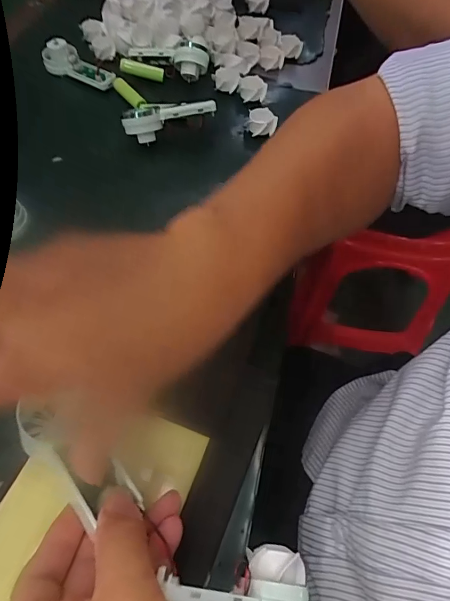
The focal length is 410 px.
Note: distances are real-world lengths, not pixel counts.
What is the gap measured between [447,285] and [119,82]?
2.306ft

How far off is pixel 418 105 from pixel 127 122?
0.870ft

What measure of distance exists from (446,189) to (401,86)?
0.072 meters

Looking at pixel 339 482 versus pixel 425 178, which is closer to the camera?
pixel 425 178

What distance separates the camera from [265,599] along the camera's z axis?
210mm

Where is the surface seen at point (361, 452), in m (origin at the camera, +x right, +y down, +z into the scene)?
(0.102, 0.114, 0.309)

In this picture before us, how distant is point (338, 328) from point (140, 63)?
2.395ft

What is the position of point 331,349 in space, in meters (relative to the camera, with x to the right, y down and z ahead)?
(0.272, 0.126, 1.051)

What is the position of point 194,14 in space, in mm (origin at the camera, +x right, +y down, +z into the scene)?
(-35, -324, 468)

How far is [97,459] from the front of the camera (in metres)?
0.222

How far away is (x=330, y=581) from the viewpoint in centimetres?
27.4

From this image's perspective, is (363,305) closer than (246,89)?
No

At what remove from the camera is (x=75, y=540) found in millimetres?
216

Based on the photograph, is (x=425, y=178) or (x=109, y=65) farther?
(x=109, y=65)

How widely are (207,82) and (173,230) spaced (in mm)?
349

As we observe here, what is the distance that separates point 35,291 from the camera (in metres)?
0.166

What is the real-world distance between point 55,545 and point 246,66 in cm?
48.4

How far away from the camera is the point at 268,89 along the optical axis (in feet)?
1.567

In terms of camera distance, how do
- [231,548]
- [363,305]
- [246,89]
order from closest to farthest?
[231,548] < [246,89] < [363,305]

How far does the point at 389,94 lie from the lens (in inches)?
10.33

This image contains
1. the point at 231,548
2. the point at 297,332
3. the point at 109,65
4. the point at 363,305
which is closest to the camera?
the point at 231,548

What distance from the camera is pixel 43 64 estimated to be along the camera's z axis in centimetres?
47.5

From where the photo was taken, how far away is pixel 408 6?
0.418 m
